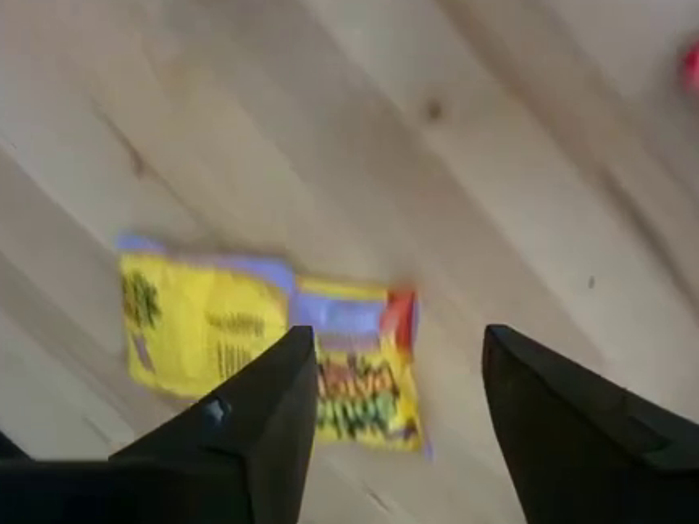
Ranking the surface at column 615, row 402 and the surface at column 108, row 176 by distance from the camera, which comes out farther? -> I think the surface at column 108, row 176.
Which is closest to the camera between the surface at column 402, row 84 and the yellow-orange packets at column 221, row 323? -> Closer: the surface at column 402, row 84
How far from the camera would you say the surface at column 499, row 126 is? -> Maybe 18.1cm.
